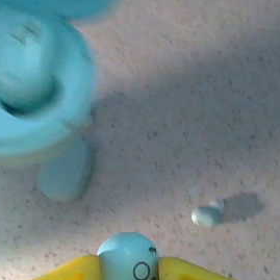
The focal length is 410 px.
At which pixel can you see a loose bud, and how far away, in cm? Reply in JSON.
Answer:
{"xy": [207, 214], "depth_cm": 32.0}

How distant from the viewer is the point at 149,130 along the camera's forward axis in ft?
1.236

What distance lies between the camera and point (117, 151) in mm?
373

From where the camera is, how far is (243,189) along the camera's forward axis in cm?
33.8

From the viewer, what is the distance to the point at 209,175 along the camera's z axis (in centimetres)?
34.8

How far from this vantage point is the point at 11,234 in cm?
35.5

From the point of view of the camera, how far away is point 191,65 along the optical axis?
15.77 inches

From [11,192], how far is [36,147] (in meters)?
0.306

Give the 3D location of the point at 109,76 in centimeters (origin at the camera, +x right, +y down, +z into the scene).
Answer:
(-3.1, -6.5, 41.2)

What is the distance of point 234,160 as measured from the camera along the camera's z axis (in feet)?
1.148

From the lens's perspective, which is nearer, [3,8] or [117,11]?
[3,8]

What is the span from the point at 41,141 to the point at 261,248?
269mm

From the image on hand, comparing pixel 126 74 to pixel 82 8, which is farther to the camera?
pixel 126 74

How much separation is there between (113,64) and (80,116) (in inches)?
13.21

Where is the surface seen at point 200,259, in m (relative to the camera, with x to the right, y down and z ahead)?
(0.046, 0.092, 0.319)

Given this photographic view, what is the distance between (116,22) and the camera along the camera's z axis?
44.3 centimetres

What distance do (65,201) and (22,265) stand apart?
6.3 centimetres

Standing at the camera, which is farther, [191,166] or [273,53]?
[273,53]
